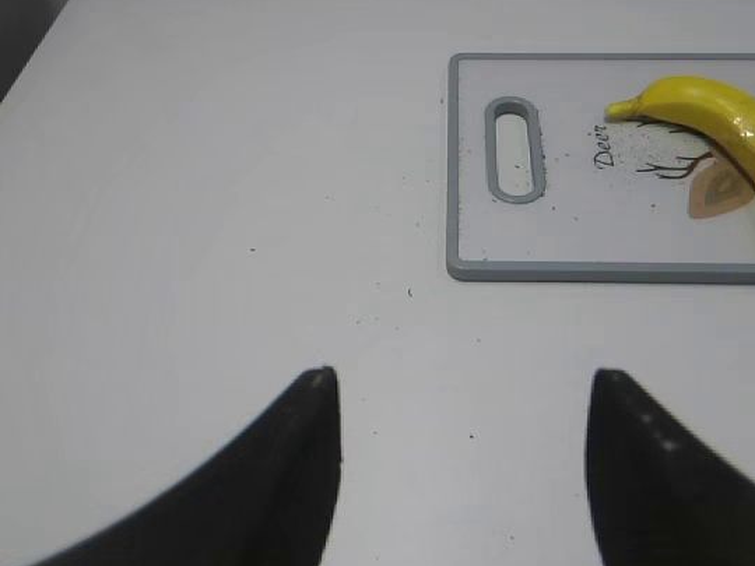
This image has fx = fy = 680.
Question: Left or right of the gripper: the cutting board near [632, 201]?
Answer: right

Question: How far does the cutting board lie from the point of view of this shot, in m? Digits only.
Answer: 0.457

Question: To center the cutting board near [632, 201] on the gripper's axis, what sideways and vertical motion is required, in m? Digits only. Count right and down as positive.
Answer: [0.116, 0.065]

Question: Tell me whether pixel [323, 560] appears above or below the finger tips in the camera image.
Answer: below

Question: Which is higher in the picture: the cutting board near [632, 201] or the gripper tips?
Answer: the cutting board near [632, 201]

